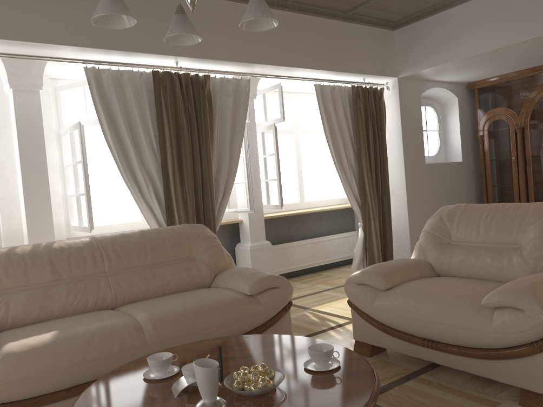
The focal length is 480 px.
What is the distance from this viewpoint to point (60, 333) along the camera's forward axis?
2.47 metres

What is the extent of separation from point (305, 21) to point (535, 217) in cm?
312

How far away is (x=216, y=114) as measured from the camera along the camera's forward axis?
4.46 meters

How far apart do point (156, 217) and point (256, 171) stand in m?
1.40

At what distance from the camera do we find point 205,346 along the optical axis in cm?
231

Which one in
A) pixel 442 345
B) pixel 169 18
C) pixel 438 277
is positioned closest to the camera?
pixel 442 345

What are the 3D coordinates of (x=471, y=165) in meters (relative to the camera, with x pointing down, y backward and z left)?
(-0.53, -6.62, -2.77)

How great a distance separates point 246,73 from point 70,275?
2.56m

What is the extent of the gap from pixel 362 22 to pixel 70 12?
3113 mm

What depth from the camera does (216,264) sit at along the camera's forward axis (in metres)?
3.50

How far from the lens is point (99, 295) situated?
2.98 metres

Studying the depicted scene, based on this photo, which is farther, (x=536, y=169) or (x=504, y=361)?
(x=536, y=169)

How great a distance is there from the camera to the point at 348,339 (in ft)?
11.2

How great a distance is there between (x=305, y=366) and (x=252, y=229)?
324 cm

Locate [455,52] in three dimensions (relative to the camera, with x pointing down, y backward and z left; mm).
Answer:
(-1608, -5110, -1957)

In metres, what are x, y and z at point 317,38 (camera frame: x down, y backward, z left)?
(-1.73, -5.01, -0.48)

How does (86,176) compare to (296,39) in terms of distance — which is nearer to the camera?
(86,176)

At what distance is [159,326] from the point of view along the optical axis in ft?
8.78

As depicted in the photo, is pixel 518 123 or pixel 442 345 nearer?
pixel 442 345

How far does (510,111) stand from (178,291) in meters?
4.97

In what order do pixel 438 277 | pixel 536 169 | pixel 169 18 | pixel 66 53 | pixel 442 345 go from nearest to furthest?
1. pixel 442 345
2. pixel 438 277
3. pixel 66 53
4. pixel 169 18
5. pixel 536 169

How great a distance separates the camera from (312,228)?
20.0 feet

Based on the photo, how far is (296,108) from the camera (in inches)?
241
